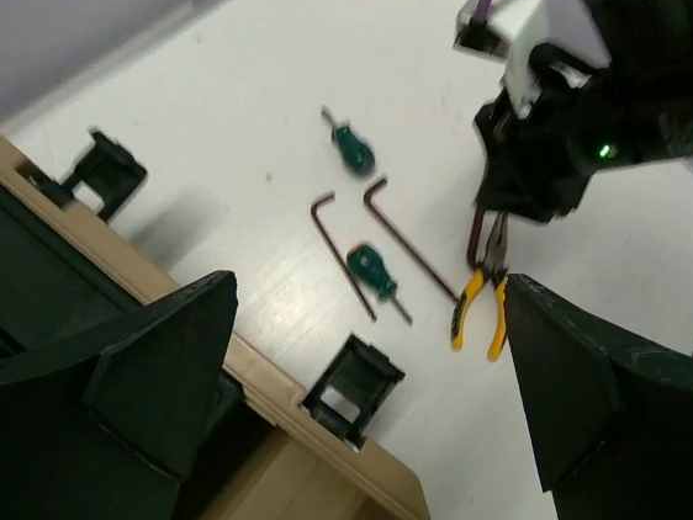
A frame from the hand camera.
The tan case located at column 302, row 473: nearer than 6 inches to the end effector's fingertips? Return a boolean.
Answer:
False
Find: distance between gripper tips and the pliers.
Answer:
I'd put it at 15.2 inches.
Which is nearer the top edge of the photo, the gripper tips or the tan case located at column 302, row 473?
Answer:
The gripper tips are closer to the top edge than the tan case located at column 302, row 473.
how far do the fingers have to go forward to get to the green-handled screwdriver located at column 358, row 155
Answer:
Looks like 12.5 inches.
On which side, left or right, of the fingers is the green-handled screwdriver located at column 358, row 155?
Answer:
Left for the green-handled screwdriver located at column 358, row 155.
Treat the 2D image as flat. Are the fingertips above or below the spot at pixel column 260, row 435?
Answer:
In the 2D image, the fingertips are above the spot at pixel column 260, row 435.
